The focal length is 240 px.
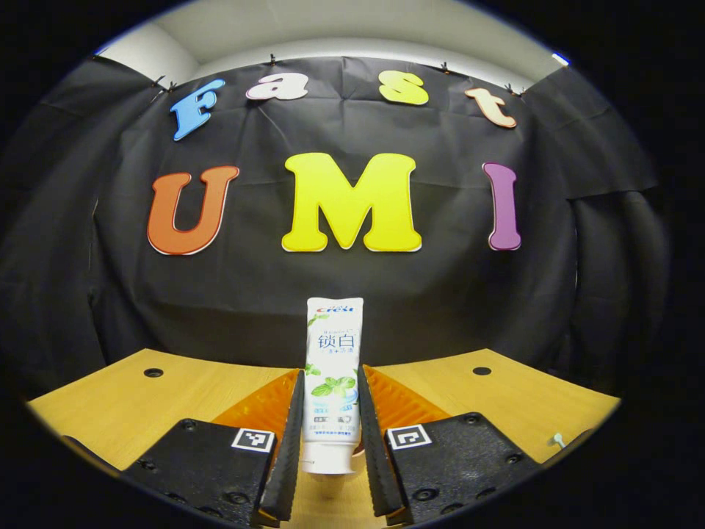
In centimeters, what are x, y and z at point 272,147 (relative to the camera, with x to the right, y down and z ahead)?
(-20.4, -35.6, 52.4)

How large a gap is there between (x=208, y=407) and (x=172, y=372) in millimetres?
189

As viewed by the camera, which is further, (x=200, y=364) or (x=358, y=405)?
(x=200, y=364)

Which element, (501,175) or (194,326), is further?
(501,175)

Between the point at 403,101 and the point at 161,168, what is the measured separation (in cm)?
80.2

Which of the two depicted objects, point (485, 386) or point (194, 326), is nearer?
point (485, 386)

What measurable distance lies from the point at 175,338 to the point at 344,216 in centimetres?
57.8

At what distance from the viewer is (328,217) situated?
51.6 cm

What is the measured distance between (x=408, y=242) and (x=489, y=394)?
43.2cm

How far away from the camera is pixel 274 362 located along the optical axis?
20.18 inches

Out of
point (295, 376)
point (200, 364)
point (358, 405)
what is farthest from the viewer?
point (200, 364)

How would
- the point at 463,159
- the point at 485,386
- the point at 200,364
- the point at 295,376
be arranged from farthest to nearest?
the point at 463,159 > the point at 200,364 > the point at 485,386 > the point at 295,376

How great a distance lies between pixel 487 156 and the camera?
58.3cm

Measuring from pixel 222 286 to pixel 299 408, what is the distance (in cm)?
48.8

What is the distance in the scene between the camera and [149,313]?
45.5cm

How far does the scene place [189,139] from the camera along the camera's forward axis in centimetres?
49.8

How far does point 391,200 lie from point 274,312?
0.401 meters

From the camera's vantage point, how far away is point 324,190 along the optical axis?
0.519 m

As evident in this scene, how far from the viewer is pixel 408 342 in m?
0.553

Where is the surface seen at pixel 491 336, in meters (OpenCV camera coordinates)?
(0.434, 0.245, 0.599)

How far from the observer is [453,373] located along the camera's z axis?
18.93 inches

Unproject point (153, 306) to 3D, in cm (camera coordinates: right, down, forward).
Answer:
(-53.4, 12.8, 45.8)

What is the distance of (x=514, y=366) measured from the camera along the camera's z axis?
0.460 metres
